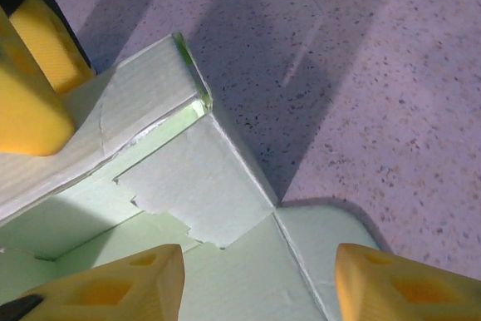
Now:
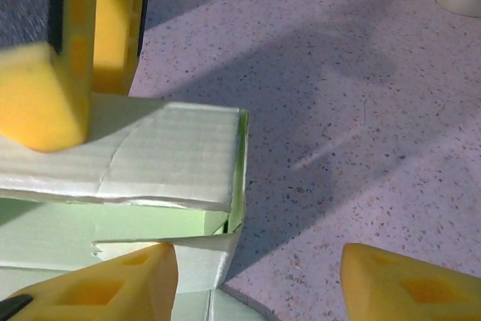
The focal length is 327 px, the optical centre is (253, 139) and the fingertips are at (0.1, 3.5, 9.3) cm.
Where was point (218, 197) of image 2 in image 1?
[186, 95]
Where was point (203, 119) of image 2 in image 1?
[148, 57]
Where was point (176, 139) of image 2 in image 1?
[137, 82]
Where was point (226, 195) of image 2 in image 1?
[192, 89]
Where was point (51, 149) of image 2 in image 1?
[56, 147]
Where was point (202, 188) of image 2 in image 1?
[172, 98]
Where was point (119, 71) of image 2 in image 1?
[78, 79]
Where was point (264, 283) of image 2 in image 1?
[313, 181]
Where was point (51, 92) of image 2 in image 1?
[15, 89]
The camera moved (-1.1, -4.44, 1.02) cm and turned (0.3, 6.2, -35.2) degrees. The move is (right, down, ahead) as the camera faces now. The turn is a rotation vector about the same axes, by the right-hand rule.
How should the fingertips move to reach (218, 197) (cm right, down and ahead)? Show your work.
Match in image 1: (186, 95)
Lens distortion: small
Without the rotation = (186, 95) rotated by (-0.3, -6.2, 35.2) degrees = (189, 54)
Parallax in y = 54 - 197 = -143 px
Pixels from centre = 54 - 139 = -85 px
Depth = (focal length × move down - pixels from centre × move ahead) / parallax = (327 × (-4.44) - (-85) × 1.02) / (-143) = (-1451.88 - (-86.7)) / (-143) = -1365.18 / (-143) = 9.5 cm
Right of the camera = (x - centre x) × depth / focal length = (218 - 253) × 9.5 / 327 = -1.0 cm
Down from the camera = (y - centre y) × depth / focal length = (197 - 139) × 9.5 / 327 = 1.7 cm
Offset = (right, down, depth) - fingertips = (-1.0, 1.7, 9.5) - (0.1, 3.5, 9.3) = (-1.1, -1.8, 0.2) cm
Between the fingers? maybe
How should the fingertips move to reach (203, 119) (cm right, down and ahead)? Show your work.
Match in image 1: (148, 57)
Lens distortion: small
Without the rotation = (148, 57) rotated by (-0.3, -6.2, 35.2) degrees = (179, -1)
Parallax in y = -1 - 119 = -120 px
Pixels from centre = -1 - 139 = -140 px
Depth = (focal length × move down - pixels from centre × move ahead) / parallax = (327 × (-4.44) - (-140) × 1.02) / (-120) = (-1451.88 - (-142.8)) / (-120) = -1309.08 / (-120) = 10.9 cm
Right of the camera = (x - centre x) × depth / focal length = (203 - 253) × 10.9 / 327 = -1.7 cm
Down from the camera = (y - centre y) × depth / focal length = (119 - 139) × 10.9 / 327 = -0.7 cm
Offset = (right, down, depth) - fingertips = (-1.7, -0.7, 10.9) - (0.1, 3.5, 9.3) = (-1.8, -4.2, 1.6) cm
Between the fingers? no
